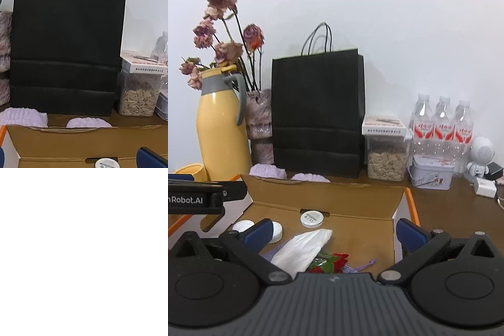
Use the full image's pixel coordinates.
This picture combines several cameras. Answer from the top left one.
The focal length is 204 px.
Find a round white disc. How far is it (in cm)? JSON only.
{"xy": [106, 167], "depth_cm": 31.0}
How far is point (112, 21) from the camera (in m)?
0.41
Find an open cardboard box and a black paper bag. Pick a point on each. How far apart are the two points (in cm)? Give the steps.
Open cardboard box: at (97, 141), depth ~ 32.3 cm
Black paper bag: at (68, 45), depth ~ 44.0 cm
Offset across the image ~ 19.5 cm
Depth offset = 44.0 - 32.3 = 11.7 cm
Distance = sqrt(offset across the image**2 + depth offset**2) = sqrt(19.5**2 + 11.7**2) = 22.7 cm
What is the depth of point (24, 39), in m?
0.43
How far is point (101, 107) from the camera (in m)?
0.49
